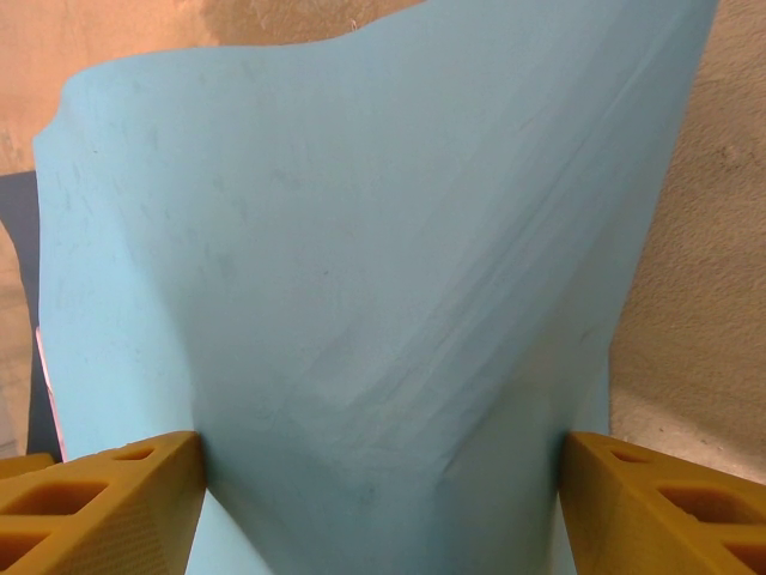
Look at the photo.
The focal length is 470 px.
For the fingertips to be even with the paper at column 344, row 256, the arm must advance 1.1 centimetres.
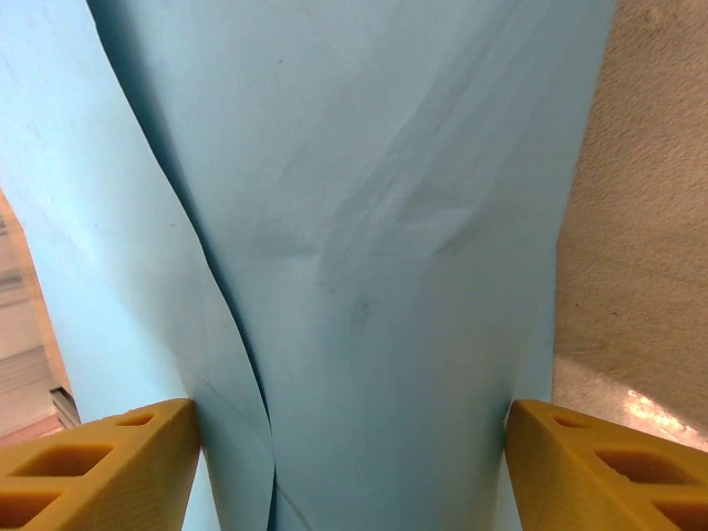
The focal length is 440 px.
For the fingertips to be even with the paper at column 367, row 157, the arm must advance 1.0 centimetres.
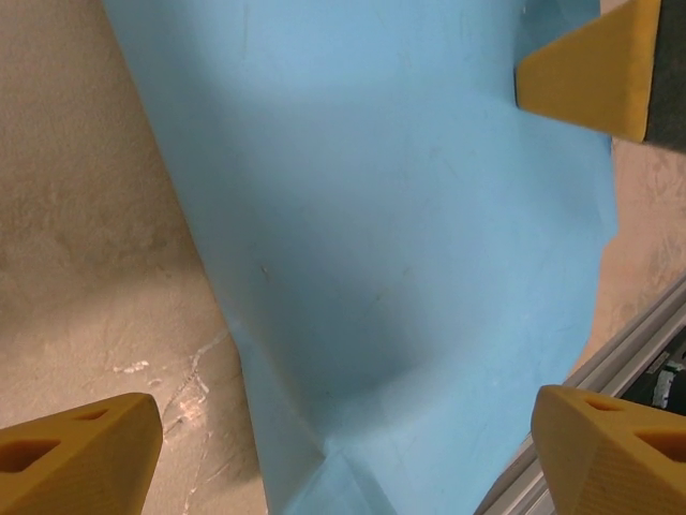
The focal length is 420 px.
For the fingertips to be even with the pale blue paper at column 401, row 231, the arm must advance 2.8 centimetres.
